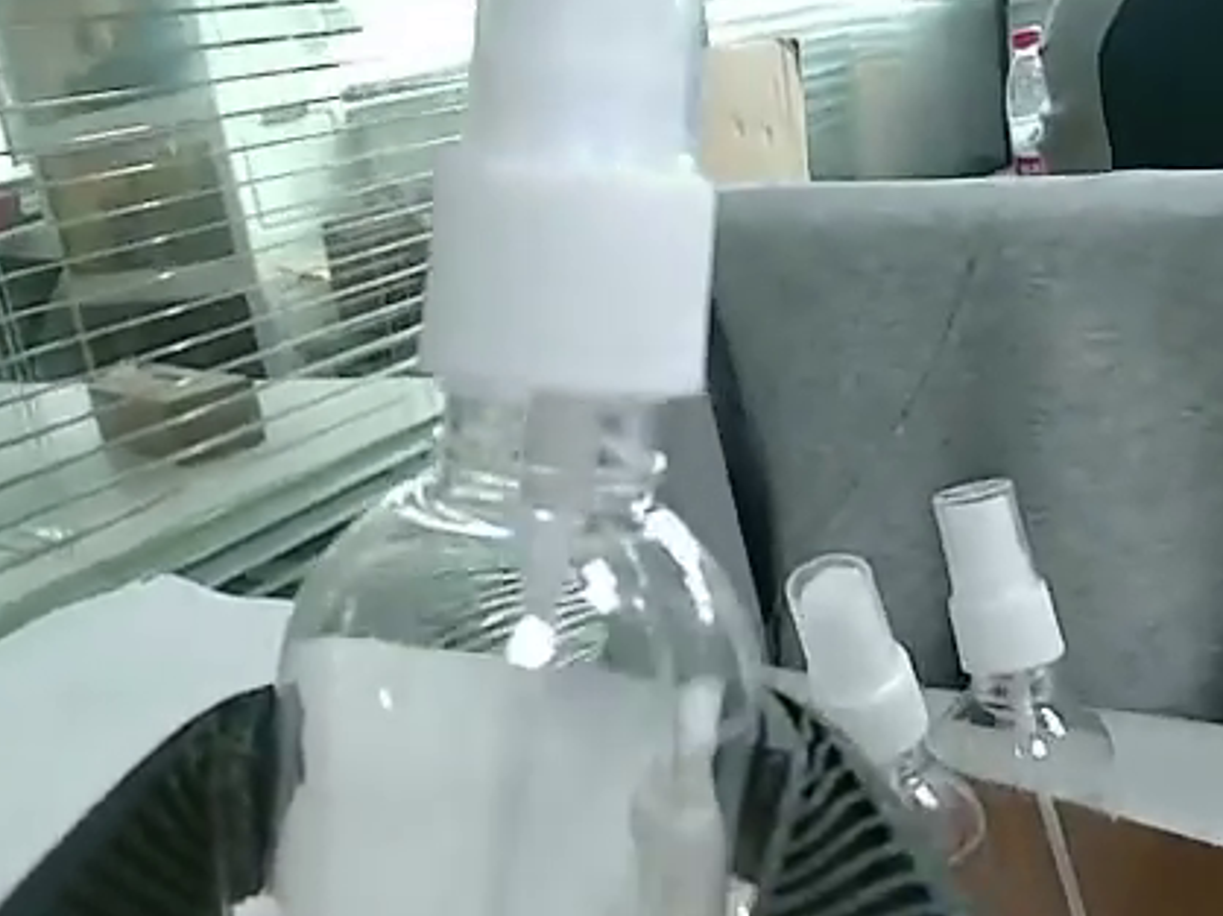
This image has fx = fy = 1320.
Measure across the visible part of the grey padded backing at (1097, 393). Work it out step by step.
Physical size ≈ 18.0 cm
Opposite edges: (1087, 178), (1112, 704)
Size in pixels = √((1112 - 1087)² + (704 - 178)²) = 527 px
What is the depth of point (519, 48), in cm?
10.5
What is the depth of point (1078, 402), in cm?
43.1
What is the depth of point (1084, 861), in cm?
30.6
